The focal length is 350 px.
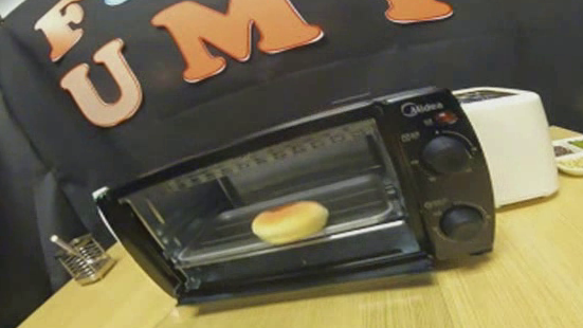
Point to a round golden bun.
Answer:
(290, 221)

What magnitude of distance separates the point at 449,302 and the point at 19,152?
1389 millimetres

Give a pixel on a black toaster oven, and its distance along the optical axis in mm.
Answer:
[442,172], 222 mm

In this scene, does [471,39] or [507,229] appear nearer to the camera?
[507,229]

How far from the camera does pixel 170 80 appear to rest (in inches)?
35.21

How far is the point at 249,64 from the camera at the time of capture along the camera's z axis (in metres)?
0.84

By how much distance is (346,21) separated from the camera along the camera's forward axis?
755 mm

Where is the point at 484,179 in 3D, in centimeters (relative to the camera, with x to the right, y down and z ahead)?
(13.6, 0.7, 21.9)

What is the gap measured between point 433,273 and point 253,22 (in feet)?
2.52

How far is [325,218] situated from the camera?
306 mm

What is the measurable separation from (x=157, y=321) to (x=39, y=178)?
1058 millimetres

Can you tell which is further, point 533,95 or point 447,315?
point 533,95

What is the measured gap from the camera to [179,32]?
83.1 cm

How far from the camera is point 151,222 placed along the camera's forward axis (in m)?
0.34

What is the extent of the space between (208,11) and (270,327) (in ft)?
2.74

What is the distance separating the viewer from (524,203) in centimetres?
30.6

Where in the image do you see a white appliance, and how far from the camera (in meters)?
(518, 142), 0.283 meters

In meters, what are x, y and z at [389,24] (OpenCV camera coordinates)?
(0.224, -0.387, 0.737)

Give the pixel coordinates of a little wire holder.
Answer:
(82, 256)

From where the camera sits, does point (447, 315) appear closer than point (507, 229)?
Yes

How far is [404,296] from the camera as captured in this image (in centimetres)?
25.0
